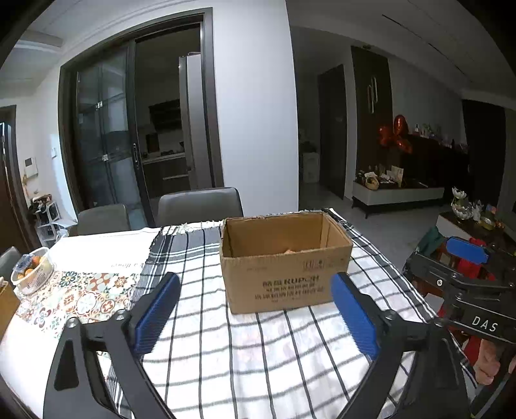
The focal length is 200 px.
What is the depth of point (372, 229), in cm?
202.2
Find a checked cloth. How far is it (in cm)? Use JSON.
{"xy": [245, 348], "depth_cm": 30.5}
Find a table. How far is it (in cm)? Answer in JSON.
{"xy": [106, 245], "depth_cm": 65.0}
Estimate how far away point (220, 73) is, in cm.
114.0
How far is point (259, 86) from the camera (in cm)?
121.6
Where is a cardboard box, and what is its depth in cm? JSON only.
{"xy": [285, 261], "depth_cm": 31.8}
